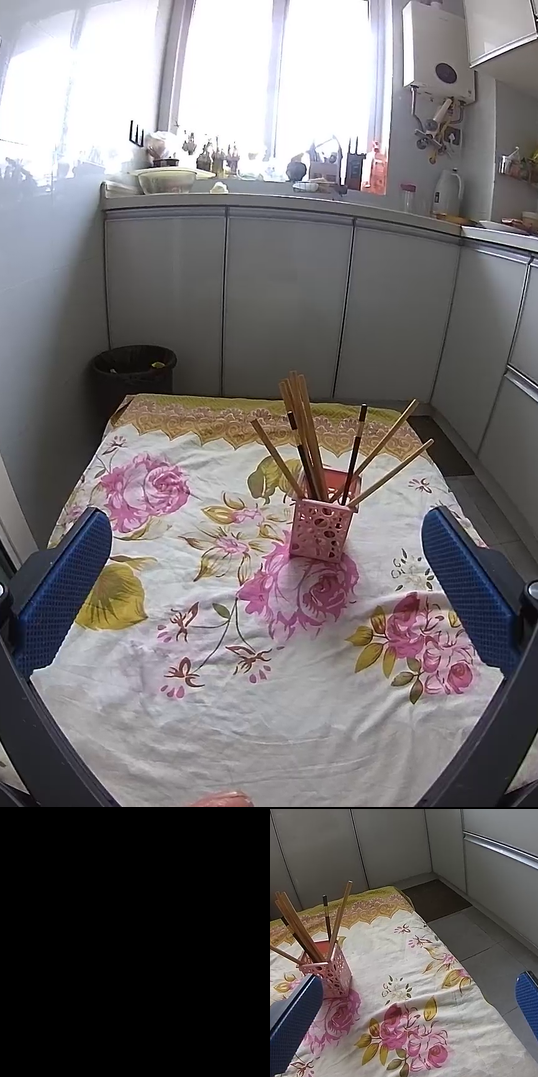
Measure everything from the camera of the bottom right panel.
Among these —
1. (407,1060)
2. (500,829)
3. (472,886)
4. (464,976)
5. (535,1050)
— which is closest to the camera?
(407,1060)

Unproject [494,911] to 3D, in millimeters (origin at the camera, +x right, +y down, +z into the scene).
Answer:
(386, -130, 976)

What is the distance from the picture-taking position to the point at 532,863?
643 millimetres

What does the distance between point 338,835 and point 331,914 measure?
1.994ft

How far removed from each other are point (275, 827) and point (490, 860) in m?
1.036

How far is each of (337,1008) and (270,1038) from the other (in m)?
0.411

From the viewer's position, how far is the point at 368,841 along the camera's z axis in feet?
3.947

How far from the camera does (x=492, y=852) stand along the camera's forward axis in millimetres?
815

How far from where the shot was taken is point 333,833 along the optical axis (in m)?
1.113

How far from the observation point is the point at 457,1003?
0.418 meters

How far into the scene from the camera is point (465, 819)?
888 millimetres

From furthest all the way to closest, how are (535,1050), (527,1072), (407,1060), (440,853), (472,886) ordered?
(440,853), (472,886), (535,1050), (407,1060), (527,1072)

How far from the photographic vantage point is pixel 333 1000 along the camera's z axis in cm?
48.2

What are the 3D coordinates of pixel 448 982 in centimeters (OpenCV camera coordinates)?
(8.7, 7.9, 46.4)

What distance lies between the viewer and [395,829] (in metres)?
1.212

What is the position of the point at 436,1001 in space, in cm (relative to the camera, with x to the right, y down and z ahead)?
(5.8, 10.9, 43.0)

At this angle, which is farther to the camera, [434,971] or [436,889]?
[436,889]

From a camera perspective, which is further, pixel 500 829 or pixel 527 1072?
pixel 500 829

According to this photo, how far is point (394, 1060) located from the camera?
0.356m

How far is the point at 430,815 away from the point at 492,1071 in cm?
123.1

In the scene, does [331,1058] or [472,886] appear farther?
[472,886]

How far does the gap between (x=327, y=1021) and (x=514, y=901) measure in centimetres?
73.4

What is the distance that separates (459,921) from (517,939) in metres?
0.317
